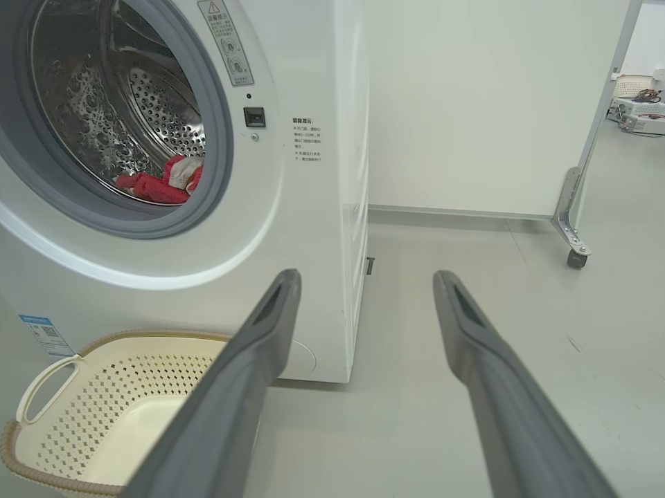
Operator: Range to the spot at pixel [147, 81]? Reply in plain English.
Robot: In this image, the depth of the spot at pixel [147, 81] is roughly 669 millimeters.
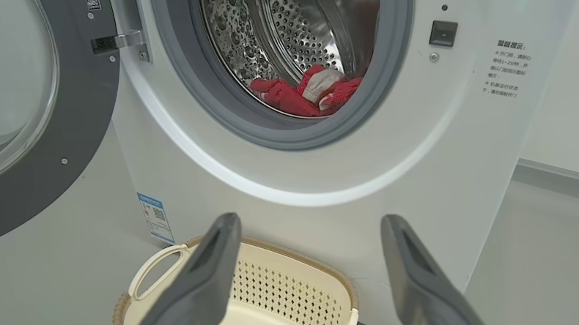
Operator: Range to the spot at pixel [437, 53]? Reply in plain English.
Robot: In this image, the depth of the spot at pixel [437, 53] is roughly 323 millimeters.
